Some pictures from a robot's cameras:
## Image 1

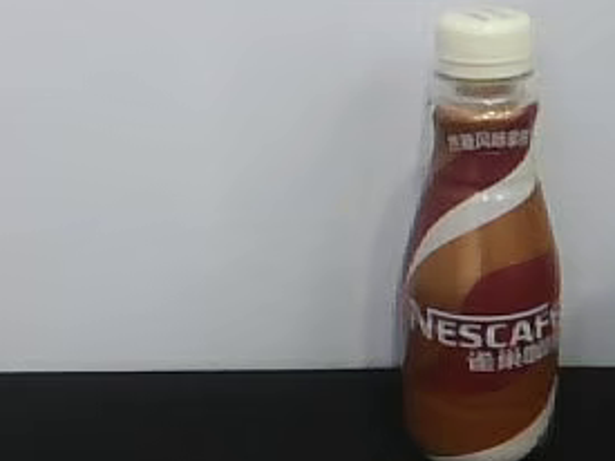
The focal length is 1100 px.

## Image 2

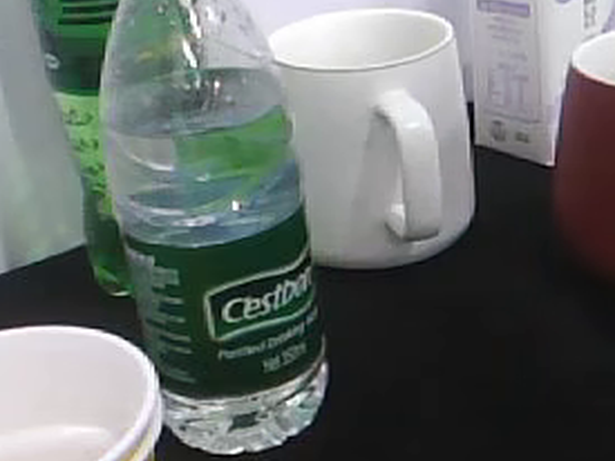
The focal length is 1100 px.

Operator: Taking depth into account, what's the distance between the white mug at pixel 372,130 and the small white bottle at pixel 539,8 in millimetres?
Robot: 132 mm
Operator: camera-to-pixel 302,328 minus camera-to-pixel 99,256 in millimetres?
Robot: -104 mm
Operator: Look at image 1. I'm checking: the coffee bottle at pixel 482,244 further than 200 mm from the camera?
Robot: yes
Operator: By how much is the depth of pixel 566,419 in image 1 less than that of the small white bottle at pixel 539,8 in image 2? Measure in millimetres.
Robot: 91 mm
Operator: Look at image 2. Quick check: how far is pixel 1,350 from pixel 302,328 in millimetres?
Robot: 104 mm
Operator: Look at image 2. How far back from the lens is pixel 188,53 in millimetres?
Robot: 305 mm
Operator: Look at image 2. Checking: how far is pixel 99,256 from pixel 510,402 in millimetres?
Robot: 181 mm
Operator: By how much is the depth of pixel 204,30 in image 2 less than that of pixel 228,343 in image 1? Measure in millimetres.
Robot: 161 mm
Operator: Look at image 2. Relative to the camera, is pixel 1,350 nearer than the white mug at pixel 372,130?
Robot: yes
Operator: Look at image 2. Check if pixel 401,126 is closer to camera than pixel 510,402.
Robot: no
